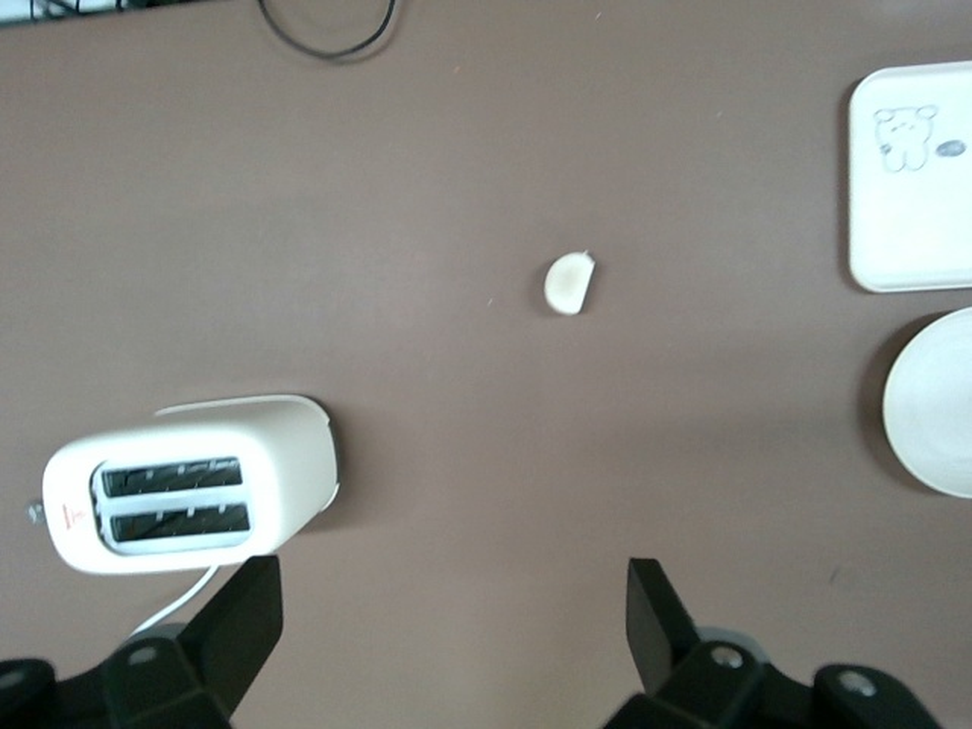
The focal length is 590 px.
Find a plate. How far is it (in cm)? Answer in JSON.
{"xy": [930, 380], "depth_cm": 61.6}
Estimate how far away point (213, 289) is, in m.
0.653
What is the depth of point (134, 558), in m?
0.526
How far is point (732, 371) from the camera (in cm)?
62.9
